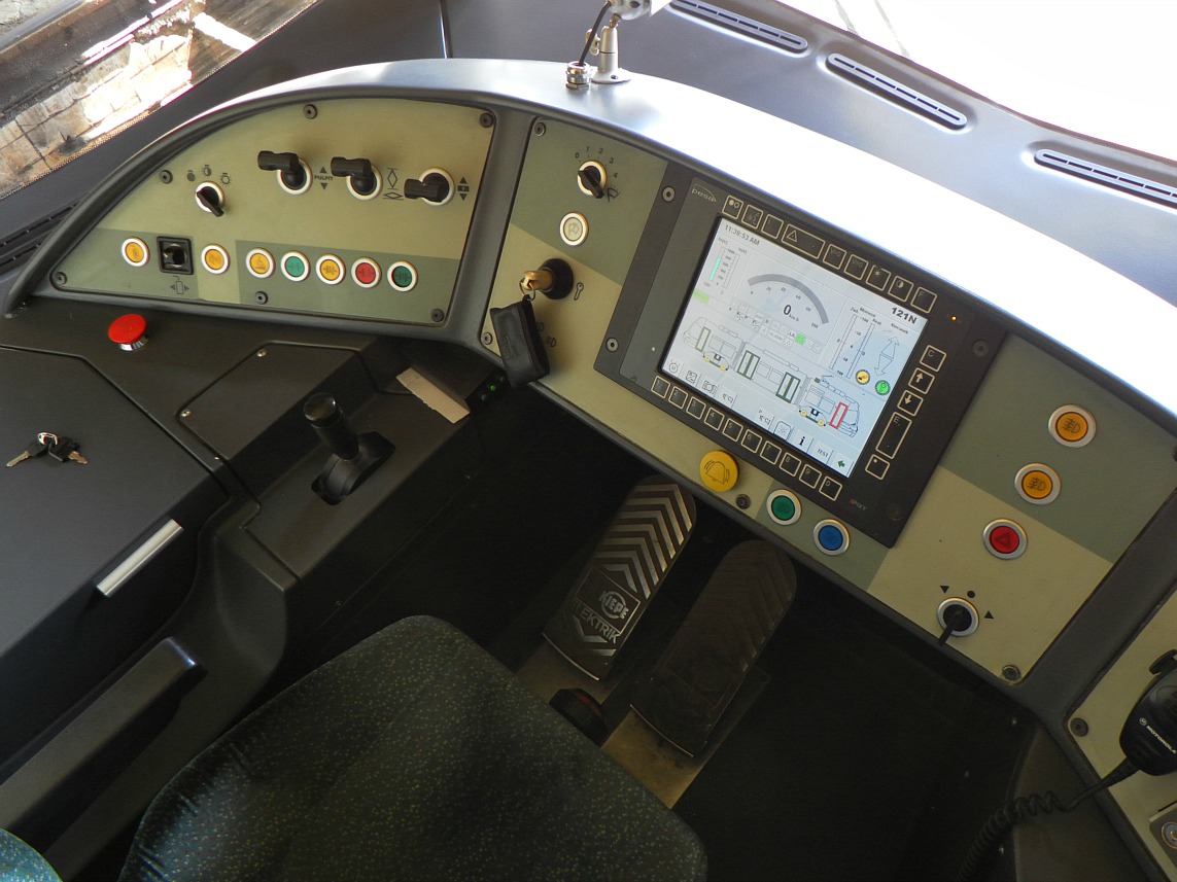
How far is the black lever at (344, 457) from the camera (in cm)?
94.7
